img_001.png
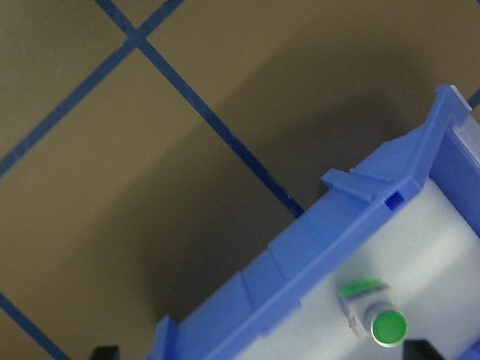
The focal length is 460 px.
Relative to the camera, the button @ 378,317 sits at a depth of 36.5 centimetres.
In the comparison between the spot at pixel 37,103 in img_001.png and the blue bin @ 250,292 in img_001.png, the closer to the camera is the blue bin @ 250,292 in img_001.png.
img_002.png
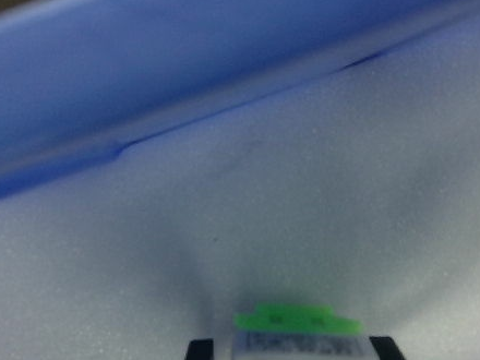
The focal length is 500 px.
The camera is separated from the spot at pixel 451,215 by 18.7 centimetres.
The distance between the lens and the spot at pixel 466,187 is 18.5 centimetres.
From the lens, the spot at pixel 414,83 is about 17.9 centimetres away.
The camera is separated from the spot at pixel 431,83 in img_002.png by 17.9 centimetres.
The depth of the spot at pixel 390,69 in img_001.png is 39.2 centimetres.
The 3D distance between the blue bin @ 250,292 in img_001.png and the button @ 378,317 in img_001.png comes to 11.5 centimetres.
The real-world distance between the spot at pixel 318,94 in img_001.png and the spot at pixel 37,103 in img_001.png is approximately 23.2 centimetres.
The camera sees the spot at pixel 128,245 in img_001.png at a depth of 39.1 centimetres.
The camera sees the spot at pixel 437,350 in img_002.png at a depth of 19.4 centimetres.
